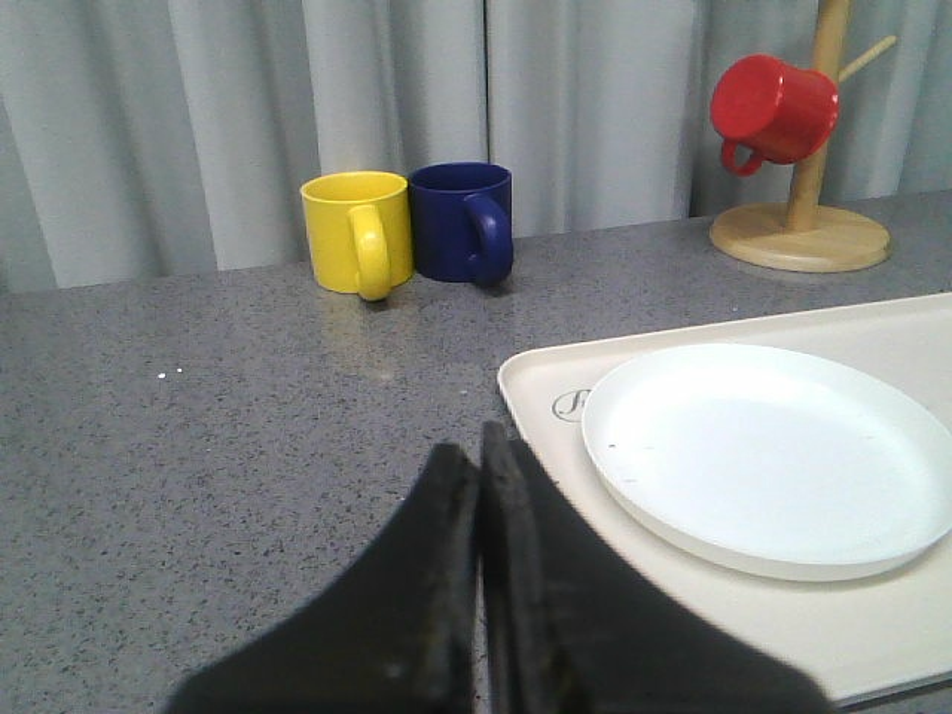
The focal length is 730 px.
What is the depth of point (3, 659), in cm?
30.3
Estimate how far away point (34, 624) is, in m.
0.320
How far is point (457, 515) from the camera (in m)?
0.095
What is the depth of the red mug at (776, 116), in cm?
57.1
